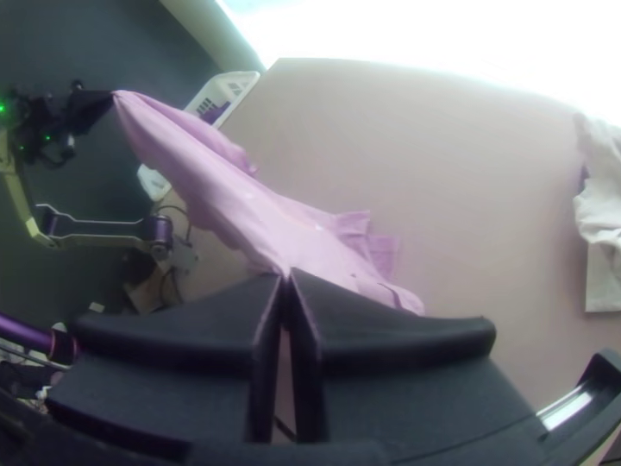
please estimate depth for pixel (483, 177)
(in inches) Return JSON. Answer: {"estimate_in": 16.8}
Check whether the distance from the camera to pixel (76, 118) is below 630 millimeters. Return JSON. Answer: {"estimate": true}
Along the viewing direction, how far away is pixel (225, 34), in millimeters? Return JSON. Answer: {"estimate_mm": 1196}
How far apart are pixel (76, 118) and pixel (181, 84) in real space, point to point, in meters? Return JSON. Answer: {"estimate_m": 1.419}
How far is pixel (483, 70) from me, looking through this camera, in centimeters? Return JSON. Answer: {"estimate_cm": 49.3}
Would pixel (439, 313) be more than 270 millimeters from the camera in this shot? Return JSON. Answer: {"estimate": true}
